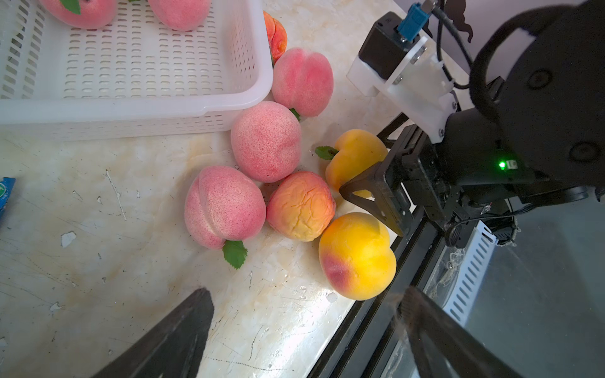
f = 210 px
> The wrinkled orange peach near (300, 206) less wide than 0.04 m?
nope
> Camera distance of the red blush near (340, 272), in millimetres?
Its depth is about 203 mm.
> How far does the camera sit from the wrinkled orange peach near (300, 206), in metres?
The depth is 0.205 m.
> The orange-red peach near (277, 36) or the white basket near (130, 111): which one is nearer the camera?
Going with the white basket.
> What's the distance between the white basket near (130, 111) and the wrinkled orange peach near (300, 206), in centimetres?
My estimate is 15.0 cm.
